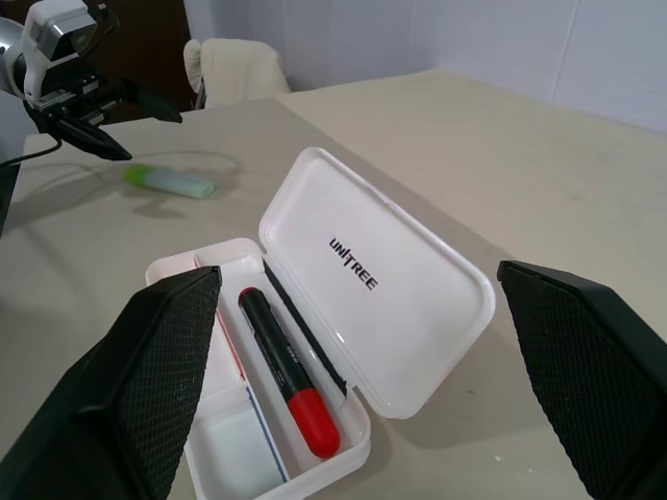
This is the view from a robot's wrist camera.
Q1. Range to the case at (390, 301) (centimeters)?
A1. It's 24 centimeters away.

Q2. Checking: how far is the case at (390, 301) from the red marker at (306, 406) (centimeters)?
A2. Roughly 7 centimeters in a straight line.

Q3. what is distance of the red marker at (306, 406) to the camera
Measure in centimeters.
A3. It's 22 centimeters away.

